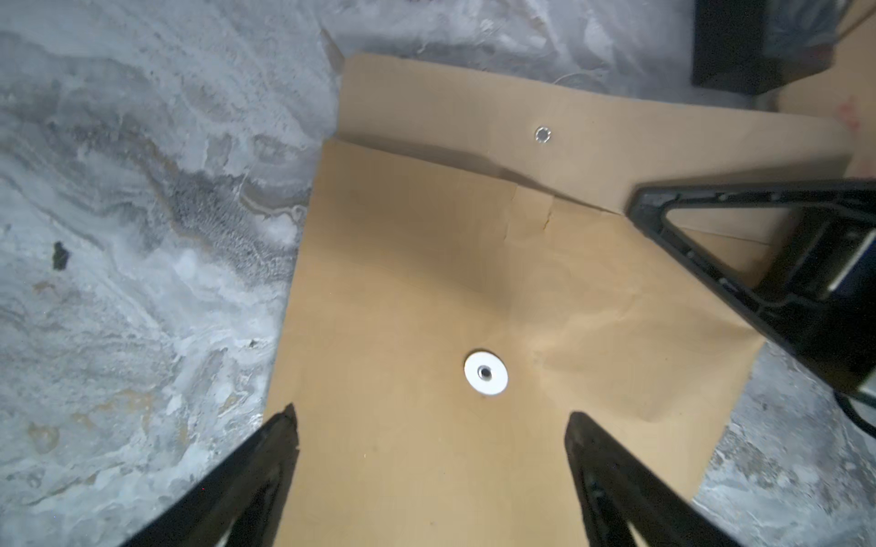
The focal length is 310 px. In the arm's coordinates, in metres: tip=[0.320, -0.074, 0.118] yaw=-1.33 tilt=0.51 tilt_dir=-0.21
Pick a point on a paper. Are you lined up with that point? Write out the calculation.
Paper: pixel (448, 263)
Spot straight below the gripper: (396, 350)
Offset right in the picture ≈ 0.027 m
Offset up in the picture ≈ 0.048 m
Picture right, in the arm's axes = (cos(yaw), sin(yaw)) = (cos(-1.33), sin(-1.33)) = (0.238, -0.971)
Picture up, in the arm's axes = (-sin(yaw), cos(yaw)) = (0.971, 0.238)
Move = offset right * picture right + offset up * picture up = 0.027 * (0.238, -0.971) + 0.048 * (0.971, 0.238) = (0.053, -0.015) m
New position = tip + move = (0.320, -0.074) + (0.053, -0.015) = (0.373, -0.089) m
Distance to move = sqrt(0.053^2 + (-0.015)^2) = 0.055 m
Lined up (within 0.02 m)? 0.055 >= 0.02, so no
